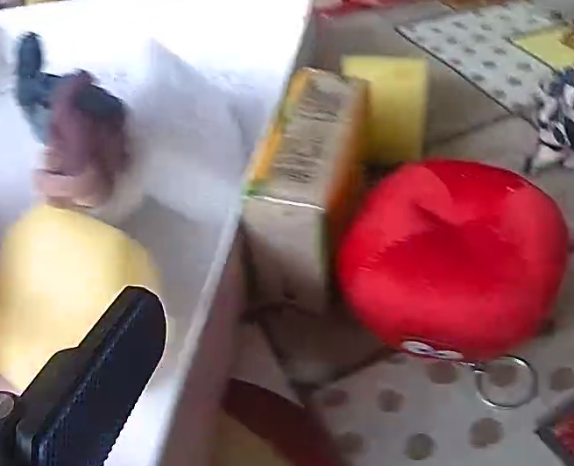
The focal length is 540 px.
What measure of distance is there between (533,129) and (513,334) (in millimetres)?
143

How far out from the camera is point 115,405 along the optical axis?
96 mm

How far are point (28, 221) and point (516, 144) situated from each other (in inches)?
8.16

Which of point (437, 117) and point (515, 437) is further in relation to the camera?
point (437, 117)

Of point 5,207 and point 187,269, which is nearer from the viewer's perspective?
point 187,269

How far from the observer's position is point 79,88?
0.15 meters

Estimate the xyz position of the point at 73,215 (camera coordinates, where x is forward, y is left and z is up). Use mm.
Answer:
(164, 69, 3)

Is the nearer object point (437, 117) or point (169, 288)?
point (169, 288)

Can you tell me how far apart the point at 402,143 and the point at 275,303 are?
8.4 centimetres

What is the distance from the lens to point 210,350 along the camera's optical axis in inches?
5.68

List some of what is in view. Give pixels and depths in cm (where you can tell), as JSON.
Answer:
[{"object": "red plush", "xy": [452, 257], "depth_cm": 13.5}, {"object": "white box", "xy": [229, 278], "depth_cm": 15.3}, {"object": "yellow sponge", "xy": [67, 287], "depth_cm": 15.3}, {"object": "knotted rope toy", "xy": [80, 121]}, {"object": "tissue pack", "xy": [312, 147], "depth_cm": 16.3}]

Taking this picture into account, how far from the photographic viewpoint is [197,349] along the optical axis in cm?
13.1

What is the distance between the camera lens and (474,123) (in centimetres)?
24.7

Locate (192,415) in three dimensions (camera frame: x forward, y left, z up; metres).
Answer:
(0.130, 0.025, -0.046)

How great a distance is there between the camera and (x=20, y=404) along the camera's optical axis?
79 millimetres

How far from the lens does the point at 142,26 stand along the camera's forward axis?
0.31m

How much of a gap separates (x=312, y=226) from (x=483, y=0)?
299mm

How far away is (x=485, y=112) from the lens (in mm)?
253
